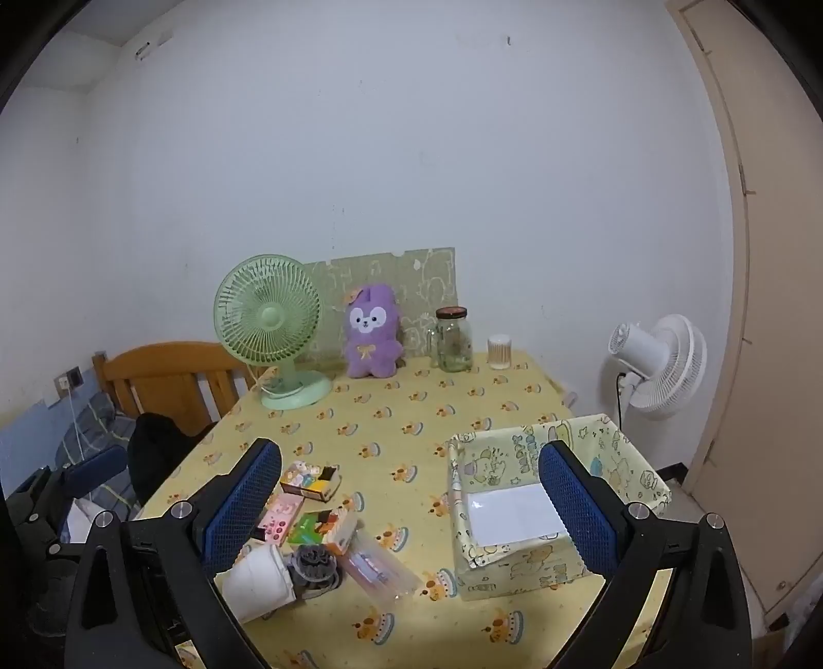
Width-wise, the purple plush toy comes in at 12.2 centimetres.
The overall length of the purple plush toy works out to 22.4 centimetres.
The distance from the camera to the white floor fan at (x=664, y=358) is 60.5 centimetres.
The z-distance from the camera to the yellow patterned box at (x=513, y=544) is 19.1 centimetres.
